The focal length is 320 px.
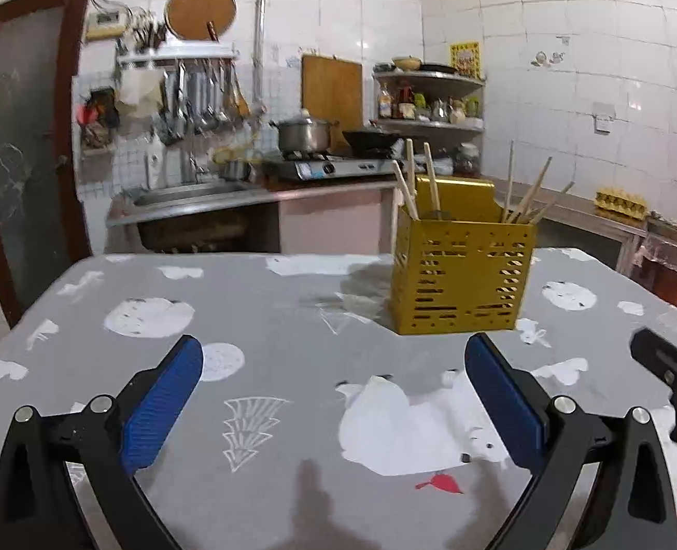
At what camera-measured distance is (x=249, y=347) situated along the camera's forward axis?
1.036ft

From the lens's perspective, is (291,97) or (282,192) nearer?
(282,192)

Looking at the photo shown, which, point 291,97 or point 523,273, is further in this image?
point 291,97

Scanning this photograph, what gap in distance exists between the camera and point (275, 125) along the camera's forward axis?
1340 millimetres

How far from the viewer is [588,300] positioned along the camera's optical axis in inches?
15.52

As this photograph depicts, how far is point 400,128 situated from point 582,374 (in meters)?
2.046

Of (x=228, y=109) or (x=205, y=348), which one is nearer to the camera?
(x=205, y=348)

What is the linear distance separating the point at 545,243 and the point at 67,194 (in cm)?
221.0

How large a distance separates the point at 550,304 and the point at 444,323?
0.641 feet

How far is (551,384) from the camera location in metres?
0.253

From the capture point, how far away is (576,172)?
139.8 cm

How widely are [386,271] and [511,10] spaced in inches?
83.78

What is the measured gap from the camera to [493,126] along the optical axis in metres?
1.756

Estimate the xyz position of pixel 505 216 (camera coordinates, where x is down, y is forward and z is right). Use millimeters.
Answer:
(-70, 364, 212)

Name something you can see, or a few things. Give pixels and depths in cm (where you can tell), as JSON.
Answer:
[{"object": "brown door", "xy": [25, 151]}, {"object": "sink", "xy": [187, 195]}, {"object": "corner shelf", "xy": [429, 99], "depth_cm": 188.1}, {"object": "grey patterned table", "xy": [279, 333], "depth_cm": 34.3}, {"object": "pot", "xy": [303, 136], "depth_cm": 128.3}, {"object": "yellow perforated utensil holder", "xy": [462, 275], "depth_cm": 32.2}]

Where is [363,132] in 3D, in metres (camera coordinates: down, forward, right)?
(-0.700, 1.470, 0.125)

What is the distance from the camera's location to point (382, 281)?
1.509 feet

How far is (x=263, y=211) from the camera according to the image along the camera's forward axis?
1.213 metres
